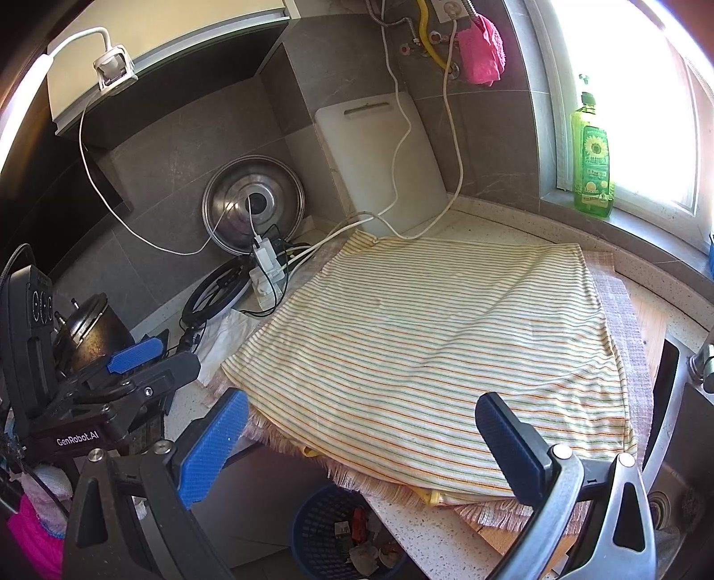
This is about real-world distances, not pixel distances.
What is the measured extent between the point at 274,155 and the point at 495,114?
615 mm

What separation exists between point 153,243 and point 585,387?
0.98 metres

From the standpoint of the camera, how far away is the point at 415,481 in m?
0.23

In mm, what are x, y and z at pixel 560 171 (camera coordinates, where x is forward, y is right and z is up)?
(460, 476, 327)

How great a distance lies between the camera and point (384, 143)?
0.57m

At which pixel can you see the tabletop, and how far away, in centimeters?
(429,536), 19.6 centimeters

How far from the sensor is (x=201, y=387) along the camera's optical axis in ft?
1.47

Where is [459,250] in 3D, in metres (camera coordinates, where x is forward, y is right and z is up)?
(0.526, 0.204, 0.121)

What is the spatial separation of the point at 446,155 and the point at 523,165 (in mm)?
226

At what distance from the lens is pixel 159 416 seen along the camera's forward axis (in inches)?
15.82

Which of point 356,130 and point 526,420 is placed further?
point 356,130

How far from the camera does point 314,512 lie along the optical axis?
0.49 m

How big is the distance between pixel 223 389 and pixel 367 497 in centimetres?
29.9

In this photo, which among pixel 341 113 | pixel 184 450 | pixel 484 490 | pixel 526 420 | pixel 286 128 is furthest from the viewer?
pixel 286 128

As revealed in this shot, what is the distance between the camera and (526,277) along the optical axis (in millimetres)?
399

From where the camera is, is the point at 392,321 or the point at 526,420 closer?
the point at 526,420

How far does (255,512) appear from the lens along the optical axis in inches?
19.61

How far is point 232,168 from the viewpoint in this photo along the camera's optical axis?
649 mm
